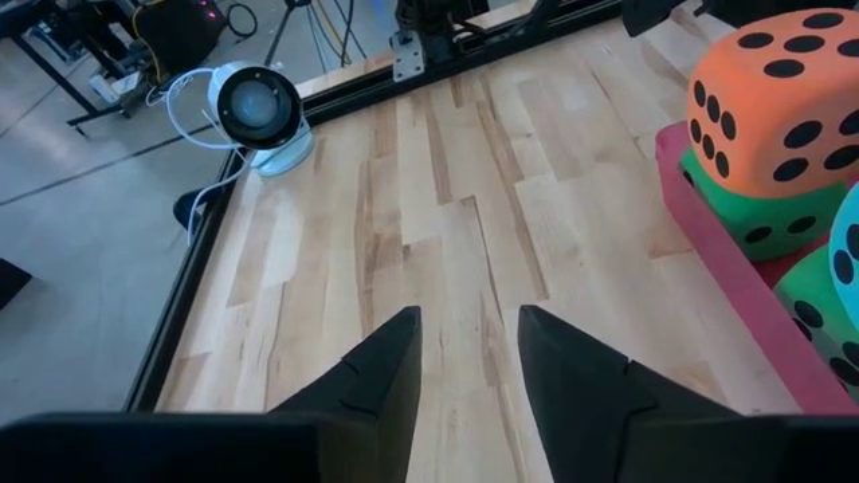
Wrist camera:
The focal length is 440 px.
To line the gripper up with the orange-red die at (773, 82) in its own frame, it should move 15.4 centimeters right and 5.8 centimeters up.
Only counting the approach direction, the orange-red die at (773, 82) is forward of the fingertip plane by 12.7 centimeters.
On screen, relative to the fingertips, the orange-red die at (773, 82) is higher.
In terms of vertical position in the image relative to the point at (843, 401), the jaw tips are further up.
